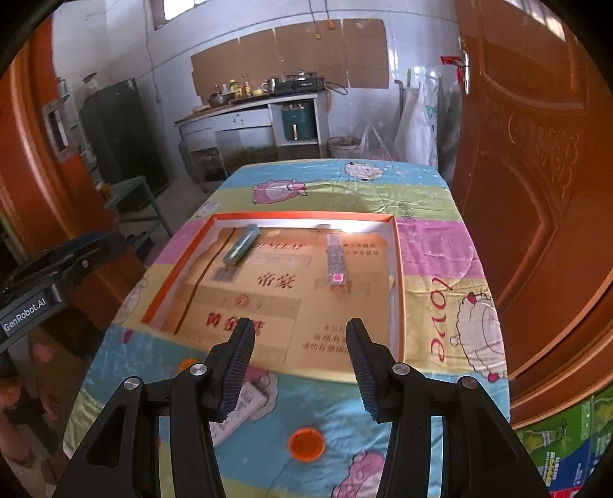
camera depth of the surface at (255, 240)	37 centimeters
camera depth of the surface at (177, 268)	31 centimeters
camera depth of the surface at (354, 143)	170 centimeters
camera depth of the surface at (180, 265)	32 centimeters
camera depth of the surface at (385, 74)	137 centimeters
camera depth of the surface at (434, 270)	28 centimeters
